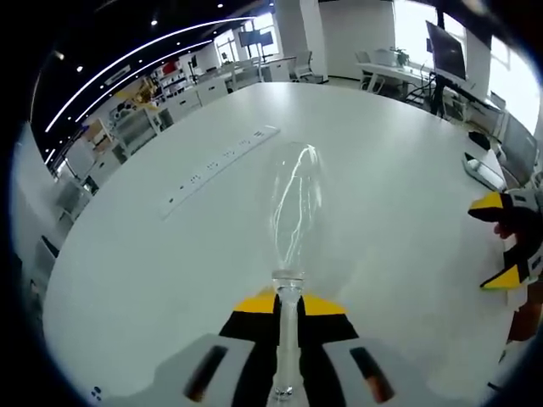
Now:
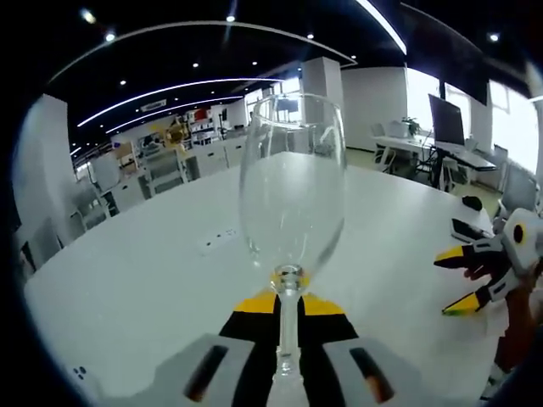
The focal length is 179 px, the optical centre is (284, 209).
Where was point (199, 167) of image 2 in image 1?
[172, 116]
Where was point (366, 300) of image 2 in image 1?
[371, 257]
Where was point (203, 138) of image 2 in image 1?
[176, 90]
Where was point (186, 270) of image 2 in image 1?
[151, 240]
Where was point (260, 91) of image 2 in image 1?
[230, 31]
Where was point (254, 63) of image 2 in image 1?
[220, 5]
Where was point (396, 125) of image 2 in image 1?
[383, 54]
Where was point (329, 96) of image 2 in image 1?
[307, 29]
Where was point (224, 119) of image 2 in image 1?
[194, 65]
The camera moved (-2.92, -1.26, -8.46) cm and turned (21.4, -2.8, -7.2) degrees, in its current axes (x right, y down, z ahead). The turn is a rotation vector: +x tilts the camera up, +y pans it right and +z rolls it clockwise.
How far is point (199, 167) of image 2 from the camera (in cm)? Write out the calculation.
In image 1: (172, 116)
Lens distortion: too large to triangulate
Depth by eye ≈ 199.6 cm
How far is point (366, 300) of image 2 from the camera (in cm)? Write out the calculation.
In image 1: (371, 257)
Lens distortion: too large to triangulate
Depth by eye ≈ 22.0 cm
